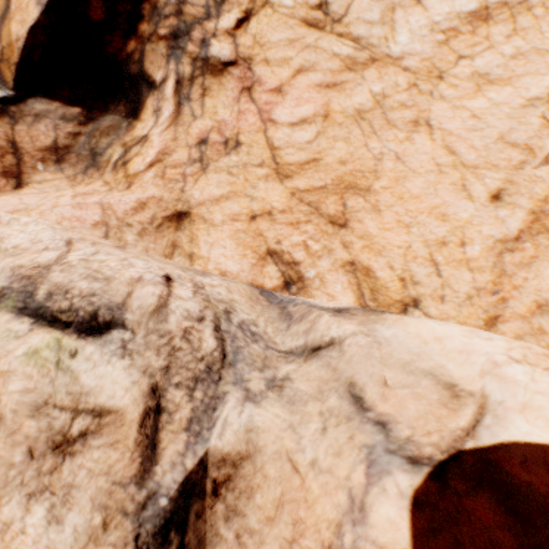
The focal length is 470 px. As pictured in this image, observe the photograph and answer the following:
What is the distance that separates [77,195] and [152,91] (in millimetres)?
3753

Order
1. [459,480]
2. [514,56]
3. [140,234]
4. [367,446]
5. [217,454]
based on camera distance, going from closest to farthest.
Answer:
[459,480] < [367,446] < [217,454] < [140,234] < [514,56]

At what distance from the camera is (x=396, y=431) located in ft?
9.00

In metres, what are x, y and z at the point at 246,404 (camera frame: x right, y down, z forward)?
(-0.22, 0.96, 3.45)

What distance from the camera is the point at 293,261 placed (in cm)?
882

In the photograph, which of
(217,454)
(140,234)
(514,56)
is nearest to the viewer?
(217,454)

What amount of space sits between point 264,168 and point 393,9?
6.27 meters

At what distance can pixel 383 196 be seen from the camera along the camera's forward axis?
385 inches

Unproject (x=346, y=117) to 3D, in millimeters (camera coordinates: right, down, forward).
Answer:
(1553, -3498, 10777)

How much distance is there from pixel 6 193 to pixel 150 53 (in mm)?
4920

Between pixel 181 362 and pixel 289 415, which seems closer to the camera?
pixel 289 415

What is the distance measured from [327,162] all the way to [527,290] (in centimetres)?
446

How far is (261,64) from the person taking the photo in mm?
11283

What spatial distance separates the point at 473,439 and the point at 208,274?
304 centimetres

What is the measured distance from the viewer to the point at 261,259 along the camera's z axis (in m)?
8.74

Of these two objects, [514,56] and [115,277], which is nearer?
[115,277]

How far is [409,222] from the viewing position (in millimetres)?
9396

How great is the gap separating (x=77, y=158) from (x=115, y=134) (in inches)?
47.3

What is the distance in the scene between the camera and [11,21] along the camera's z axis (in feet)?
36.0

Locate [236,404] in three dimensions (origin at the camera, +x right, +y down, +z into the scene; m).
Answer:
(-0.29, 0.96, 3.43)

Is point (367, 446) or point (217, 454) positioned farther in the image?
point (217, 454)

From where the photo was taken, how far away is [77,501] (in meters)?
3.02

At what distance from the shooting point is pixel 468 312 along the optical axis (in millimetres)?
8424
